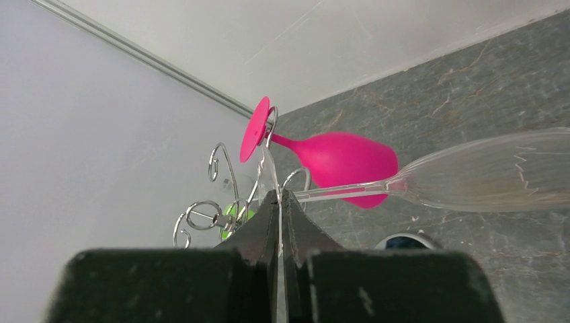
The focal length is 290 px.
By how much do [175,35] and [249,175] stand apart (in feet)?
1.673

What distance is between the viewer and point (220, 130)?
1013mm

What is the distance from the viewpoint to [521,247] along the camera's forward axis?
1.181 ft

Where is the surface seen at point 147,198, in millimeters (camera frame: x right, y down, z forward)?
(-403, 105, 856)

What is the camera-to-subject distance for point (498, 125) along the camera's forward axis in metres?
0.438

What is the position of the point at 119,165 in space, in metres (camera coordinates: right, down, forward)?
(-0.467, 0.007, 0.821)

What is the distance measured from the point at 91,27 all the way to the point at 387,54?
79.2 cm

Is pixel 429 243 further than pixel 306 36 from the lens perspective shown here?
No

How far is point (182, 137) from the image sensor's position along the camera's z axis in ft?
3.060

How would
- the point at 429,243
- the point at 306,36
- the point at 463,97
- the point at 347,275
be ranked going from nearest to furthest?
the point at 347,275
the point at 429,243
the point at 463,97
the point at 306,36

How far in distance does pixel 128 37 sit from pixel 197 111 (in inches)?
11.21

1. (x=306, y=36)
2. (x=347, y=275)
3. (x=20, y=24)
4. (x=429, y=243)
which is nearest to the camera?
(x=347, y=275)

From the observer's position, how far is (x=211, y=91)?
0.982 m

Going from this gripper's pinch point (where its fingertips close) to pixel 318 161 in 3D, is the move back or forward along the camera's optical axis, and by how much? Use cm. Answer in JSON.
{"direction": "forward", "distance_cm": 17.0}

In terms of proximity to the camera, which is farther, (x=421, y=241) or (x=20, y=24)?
(x=20, y=24)

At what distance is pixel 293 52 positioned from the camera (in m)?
0.710

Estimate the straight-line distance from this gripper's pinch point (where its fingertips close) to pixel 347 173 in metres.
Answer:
0.178

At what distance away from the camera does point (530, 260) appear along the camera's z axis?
0.349 m

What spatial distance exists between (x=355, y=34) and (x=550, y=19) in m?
0.311

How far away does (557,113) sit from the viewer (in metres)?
0.384

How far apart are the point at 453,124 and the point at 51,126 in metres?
0.924

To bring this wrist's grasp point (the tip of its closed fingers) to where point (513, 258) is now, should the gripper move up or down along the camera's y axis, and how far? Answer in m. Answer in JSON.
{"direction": "down", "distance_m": 0.104}

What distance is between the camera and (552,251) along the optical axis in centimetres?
33.6

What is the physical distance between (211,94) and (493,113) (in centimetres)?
79.8

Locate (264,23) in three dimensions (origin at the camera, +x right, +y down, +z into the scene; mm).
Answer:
(-43, -312, 647)

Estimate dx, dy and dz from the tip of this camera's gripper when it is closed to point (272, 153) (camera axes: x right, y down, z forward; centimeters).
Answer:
(-3.6, -4.9, 83.3)

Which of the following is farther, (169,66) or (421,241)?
(169,66)
